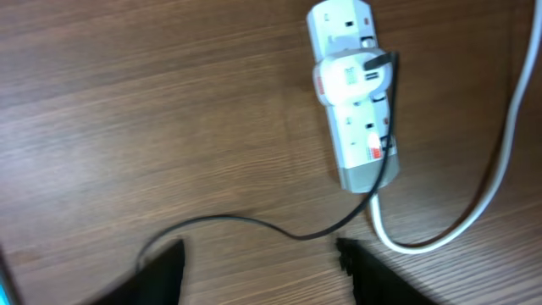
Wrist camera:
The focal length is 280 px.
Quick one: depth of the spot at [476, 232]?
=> 36.1 cm
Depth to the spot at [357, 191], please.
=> 30.9 cm
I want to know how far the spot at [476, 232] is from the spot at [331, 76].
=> 30.0 cm
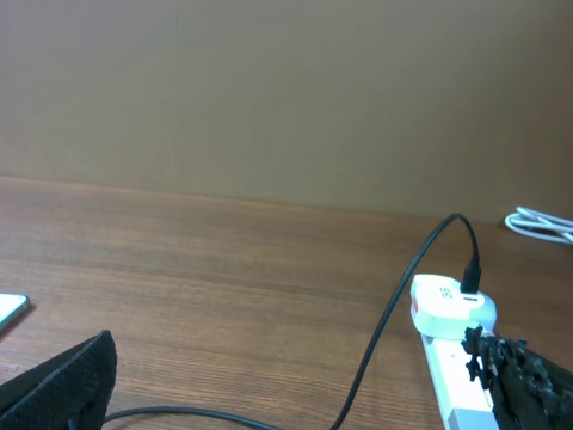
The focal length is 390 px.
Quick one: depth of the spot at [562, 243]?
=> 56.1 cm
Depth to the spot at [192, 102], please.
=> 58.4 cm
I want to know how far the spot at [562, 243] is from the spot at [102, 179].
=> 73.6 cm
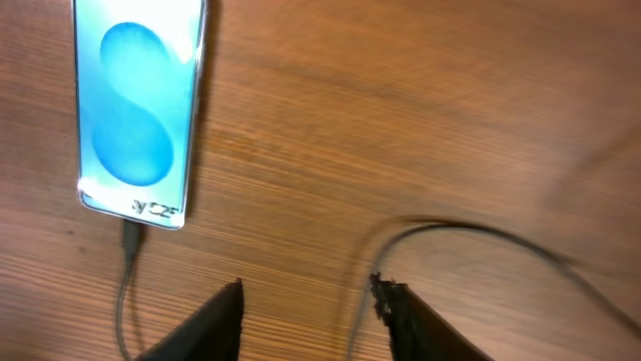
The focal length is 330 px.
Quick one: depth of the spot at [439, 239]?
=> 21.9 cm
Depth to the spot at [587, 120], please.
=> 18.6 cm
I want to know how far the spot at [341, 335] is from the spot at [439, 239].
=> 10.9 cm
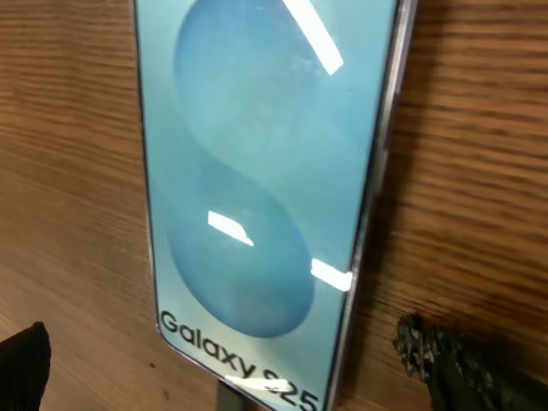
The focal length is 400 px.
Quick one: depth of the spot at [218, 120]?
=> 9.8 cm
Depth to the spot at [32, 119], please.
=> 15.3 cm
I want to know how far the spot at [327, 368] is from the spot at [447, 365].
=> 3.0 cm
